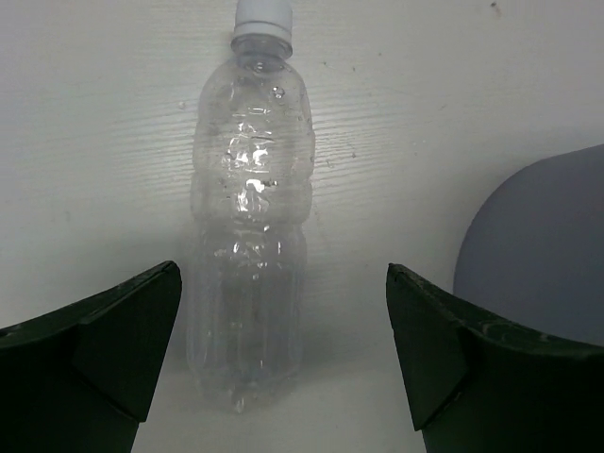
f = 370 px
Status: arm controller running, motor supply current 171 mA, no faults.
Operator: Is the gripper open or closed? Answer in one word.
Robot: Open
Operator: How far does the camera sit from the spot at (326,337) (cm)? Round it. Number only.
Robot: 25
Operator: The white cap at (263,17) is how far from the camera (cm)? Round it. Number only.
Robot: 18
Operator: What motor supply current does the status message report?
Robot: 171 mA
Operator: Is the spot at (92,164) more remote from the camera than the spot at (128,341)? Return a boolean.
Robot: True
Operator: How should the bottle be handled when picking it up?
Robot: Grip it gently around the middle so its thin plastic walls don't get crushed.
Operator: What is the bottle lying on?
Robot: The bottle is lying on a pale, whitish flat surface.
